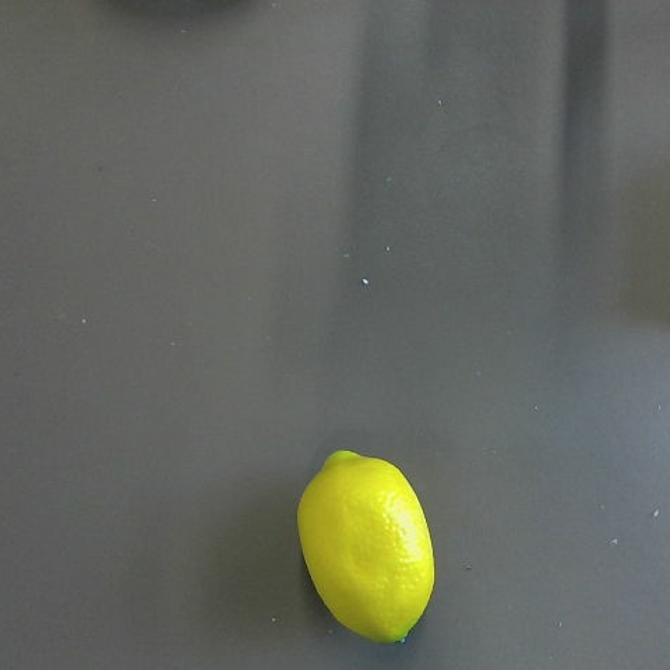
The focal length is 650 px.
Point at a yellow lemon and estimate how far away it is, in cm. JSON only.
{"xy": [360, 517], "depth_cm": 29.6}
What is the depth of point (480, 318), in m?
0.368
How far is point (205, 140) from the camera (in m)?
0.394
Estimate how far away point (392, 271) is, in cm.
37.6
